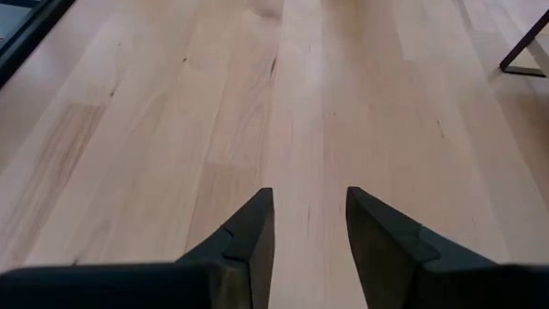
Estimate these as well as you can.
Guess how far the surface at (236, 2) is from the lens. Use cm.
~37.0 cm
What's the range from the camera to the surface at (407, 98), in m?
~0.303 m
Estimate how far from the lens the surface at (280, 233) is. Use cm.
~21.2 cm
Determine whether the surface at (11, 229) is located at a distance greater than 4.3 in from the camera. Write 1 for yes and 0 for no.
1
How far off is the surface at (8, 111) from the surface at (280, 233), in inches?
~9.6 in
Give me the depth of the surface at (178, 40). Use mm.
~319 mm
